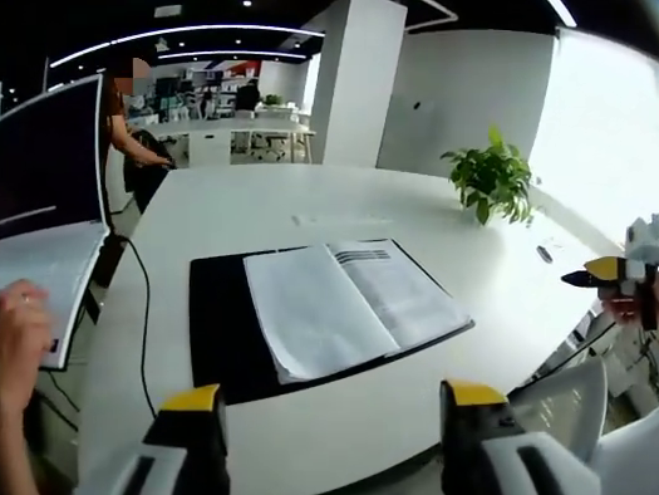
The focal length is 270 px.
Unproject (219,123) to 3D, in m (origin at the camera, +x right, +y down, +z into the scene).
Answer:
(-1.198, -1.369, 2.493)

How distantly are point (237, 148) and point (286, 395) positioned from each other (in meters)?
4.762

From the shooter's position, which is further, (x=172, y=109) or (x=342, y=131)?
(x=172, y=109)

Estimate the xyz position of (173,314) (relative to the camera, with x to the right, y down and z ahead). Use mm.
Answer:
(-257, 106, 372)

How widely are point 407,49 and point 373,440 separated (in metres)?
4.585

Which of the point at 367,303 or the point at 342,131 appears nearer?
the point at 367,303

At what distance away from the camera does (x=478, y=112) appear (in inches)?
92.74

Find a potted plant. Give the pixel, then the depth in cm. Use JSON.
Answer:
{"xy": [491, 177], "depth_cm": 82.3}

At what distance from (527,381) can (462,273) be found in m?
0.324

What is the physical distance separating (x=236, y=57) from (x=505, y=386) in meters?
7.363

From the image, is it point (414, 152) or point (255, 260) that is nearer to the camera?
point (255, 260)

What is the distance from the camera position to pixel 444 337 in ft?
1.354

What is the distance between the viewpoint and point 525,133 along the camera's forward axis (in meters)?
1.909

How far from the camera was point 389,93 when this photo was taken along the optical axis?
9.250 feet

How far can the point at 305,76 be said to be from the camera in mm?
6000

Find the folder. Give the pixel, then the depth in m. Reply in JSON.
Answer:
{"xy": [329, 298], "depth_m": 0.454}

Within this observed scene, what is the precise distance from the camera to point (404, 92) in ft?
10.844

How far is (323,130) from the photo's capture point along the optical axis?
2.909 metres

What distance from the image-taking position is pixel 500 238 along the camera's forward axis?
870 mm
